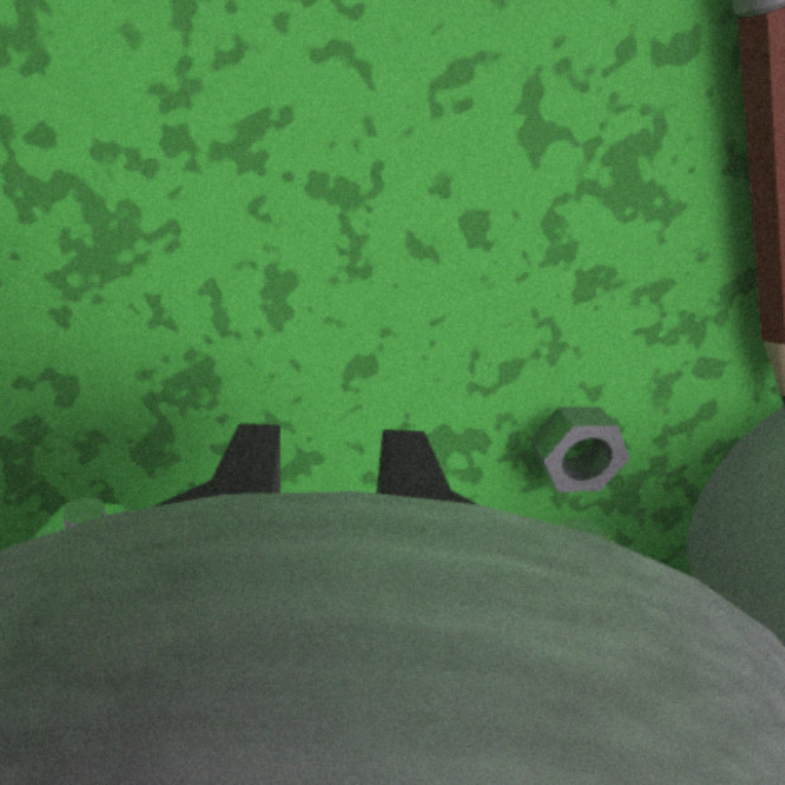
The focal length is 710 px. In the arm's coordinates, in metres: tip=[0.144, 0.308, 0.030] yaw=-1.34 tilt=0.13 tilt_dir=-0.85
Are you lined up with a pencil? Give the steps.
Pencil: at (775, 179)
Going straight down, the gripper lands at: (306, 356)
Gap right in the picture: about 0.080 m
Gap up in the picture: about 0.037 m
Picture right, in the arm's axes = (cos(yaw), sin(yaw)) = (cos(-1.34), sin(-1.34)) = (0.229, -0.973)
Picture up, in the arm's axes = (-sin(yaw), cos(yaw)) = (0.973, 0.229)
Move = gap right * picture right + gap up * picture up = 0.080 * (0.229, -0.973) + 0.037 * (0.973, 0.229) = (0.054, -0.069) m
Target = tip + move = (0.144, 0.308) + (0.054, -0.069) = (0.198, 0.239) m
Length of the move = sqrt(0.054^2 + (-0.069)^2) = 0.088 m
Lined up (within 0.02 m)? 0.088 >= 0.02, so no
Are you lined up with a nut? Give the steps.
Nut: at (588, 461)
Going straight down, the gripper lands at: (306, 356)
Gap right in the picture: about 0.061 m
Gap up in the picture: about -0.024 m
Picture right, in the arm's axes = (cos(yaw), sin(yaw)) = (cos(-1.34), sin(-1.34)) = (0.229, -0.973)
Picture up, in the arm's axes = (-sin(yaw), cos(yaw)) = (0.973, 0.229)
Move = gap right * picture right + gap up * picture up = 0.061 * (0.229, -0.973) + (-0.024) * (0.973, 0.229) = (-0.009, -0.065) m
Target = tip + move = (0.144, 0.308) + (-0.009, -0.065) = (0.135, 0.243) m
Length of the move = sqrt((-0.009)^2 + (-0.065)^2) = 0.066 m
Lined up (within 0.02 m)? 0.066 >= 0.02, so no
